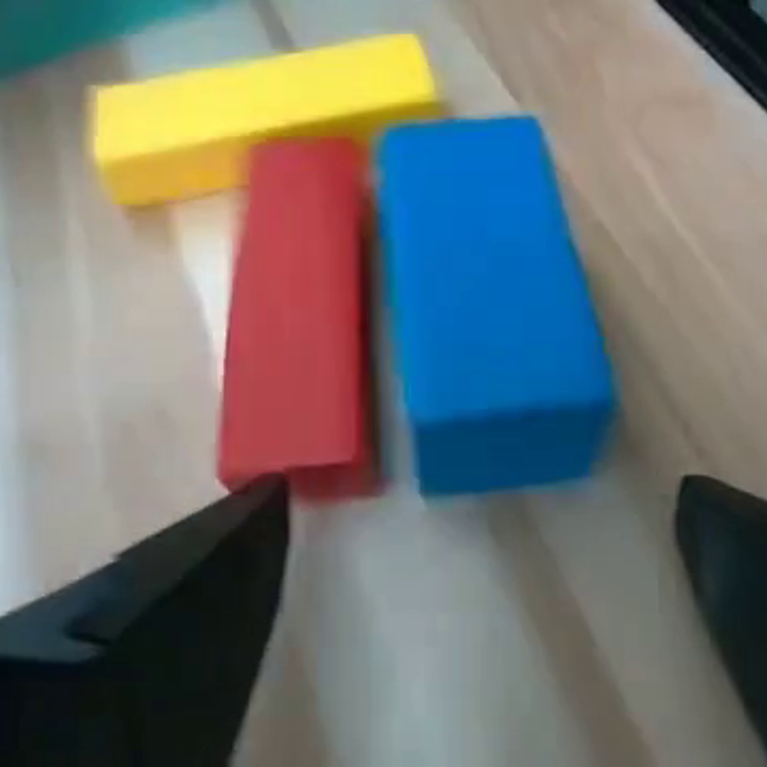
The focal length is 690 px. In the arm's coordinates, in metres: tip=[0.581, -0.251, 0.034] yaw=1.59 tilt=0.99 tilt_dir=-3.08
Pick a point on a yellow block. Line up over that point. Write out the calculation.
Yellow block: at (265, 113)
Where the gripper would land: (490, 511)
Gap right in the image ≈ -0.043 m
Gap up in the image ≈ 0.086 m
Image right, in the arm's axes = (cos(yaw), sin(yaw)) = (cos(1.59), sin(1.59)) = (-0.019, 1.000)
Image up, in the arm's axes = (-sin(yaw), cos(yaw)) = (-1.000, -0.019)
Move = gap right × image right + gap up × image up = -0.043 × (-0.019, 1.000) + 0.086 × (-1.000, -0.019) = (-0.085, -0.045) m
New position = tip + move = (0.581, -0.251) + (-0.085, -0.045) = (0.496, -0.296) m
Distance to move = √((-0.085)² + (-0.045)²) = 0.096 m
Lined up before moving (within 0.02 m)? 0.096 ≥ 0.02, so no
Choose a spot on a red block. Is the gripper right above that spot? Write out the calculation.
Red block: at (295, 307)
Where the gripper would land: (490, 511)
Gap right in the image ≈ -0.032 m
Gap up in the image ≈ 0.034 m
Image right, in the arm's axes = (cos(yaw), sin(yaw)) = (cos(1.59), sin(1.59)) = (-0.019, 1.000)
Image up, in the arm's axes = (-sin(yaw), cos(yaw)) = (-1.000, -0.019)
Move = gap right × image right + gap up × image up = -0.032 × (-0.019, 1.000) + 0.034 × (-1.000, -0.019) = (-0.033, -0.033) m
New position = tip + move = (0.581, -0.251) + (-0.033, -0.033) = (0.548, -0.284) m
Distance to move = √((-0.033)² + (-0.033)²) = 0.047 m
Lined up (within 0.02 m)? 0.047 ≥ 0.02, so no
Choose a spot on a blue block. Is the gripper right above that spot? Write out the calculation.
Blue block: at (486, 299)
Where the gripper would land: (490, 511)
Gap right in the image ≈ 0.000 m
Gap up in the image ≈ 0.022 m
Image right, in the arm's axes = (cos(yaw), sin(yaw)) = (cos(1.59), sin(1.59)) = (-0.019, 1.000)
Image up, in the arm's axes = (-sin(yaw), cos(yaw)) = (-1.000, -0.019)
Move = gap right × image right + gap up × image up = 0.000 × (-0.019, 1.000) + 0.022 × (-1.000, -0.019) = (-0.022, 0.000) m
New position = tip + move = (0.581, -0.251) + (-0.022, 0.000) = (0.559, -0.251) m
Distance to move = √((-0.022)² + 0.000²) = 0.022 m
Lined up (within 0.02 m)? 0.022 ≥ 0.02, so no
